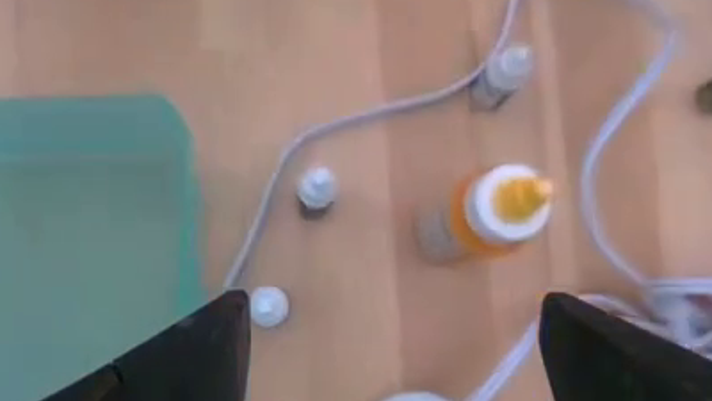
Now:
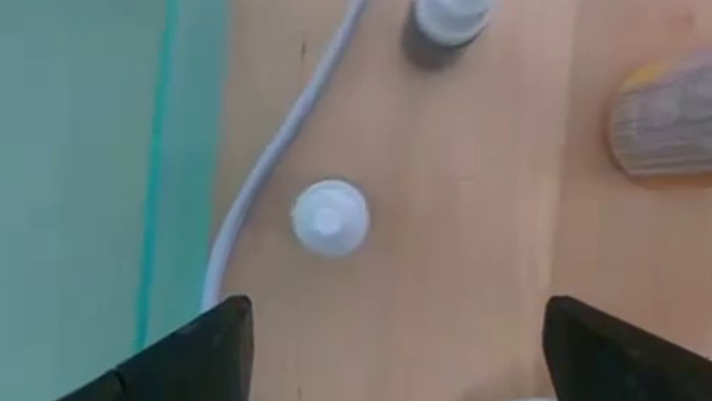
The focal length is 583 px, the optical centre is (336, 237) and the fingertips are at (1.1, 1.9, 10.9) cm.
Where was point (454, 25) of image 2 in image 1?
[318, 201]
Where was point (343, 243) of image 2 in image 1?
[276, 319]
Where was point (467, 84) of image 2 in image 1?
[335, 224]
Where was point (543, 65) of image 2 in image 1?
[376, 206]
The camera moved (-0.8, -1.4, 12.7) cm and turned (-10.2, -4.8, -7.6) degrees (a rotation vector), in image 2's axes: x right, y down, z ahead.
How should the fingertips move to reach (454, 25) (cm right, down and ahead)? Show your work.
In image 1: (318, 201)
Lens distortion: small
Without the rotation = (318, 201) rotated by (10.2, 4.8, 7.6) degrees = (379, 96)
Parallax in x = 379 − 454 = -75 px
Pixels from centre = 379 − 336 = 43 px
Depth = (focal length × move right − pixels from centre × move ahead) / parallax = (583 × (-0.8) − 43 × 12.7) / (-75) = (-466.4 − 546.1) / (-75) = -1012.5 / (-75) = 13.5 cm
Right of the camera = (x − centre x) × depth / focal length = (454 − 336) × 13.5 / 583 = 2.7 cm
Down from the camera = (y − centre y) × depth / focal length = (25 − 237) × 13.5 / 583 = -4.9 cm
Offset = (right, down, depth) − fingertips = (2.7, -4.9, 13.5) − (1.1, 1.9, 10.9) = (1.6, -6.8, 2.6) cm
Between the fingers? no
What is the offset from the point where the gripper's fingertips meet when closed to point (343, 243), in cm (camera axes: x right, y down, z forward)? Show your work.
In image 1: (276, 319)
Lens distortion: small
Without the rotation = (276, 319) rotated by (10.2, 4.8, 7.6) degrees = (322, 209)
Parallax in y = 209 − 243 = -34 px
Pixels from centre = 209 − 237 = -28 px
Depth = (focal length × move down − pixels from centre × move ahead) / parallax = (583 × (-1.4) − (-28) × 12.7) / (-34) = (-816.2 − (-355.6)) / (-34) = -460.6 / (-34) = 13.5 cm
Right of the camera = (x − centre x) × depth / focal length = (343 − 336) × 13.5 / 583 = 0.2 cm
Down from the camera = (y − centre y) × depth / focal length = (243 − 237) × 13.5 / 583 = 0.1 cm
Offset = (right, down, depth) − fingertips = (0.2, 0.1, 13.5) − (1.1, 1.9, 10.9) = (-0.9, -1.8, 2.6) cm
Between the fingers? no
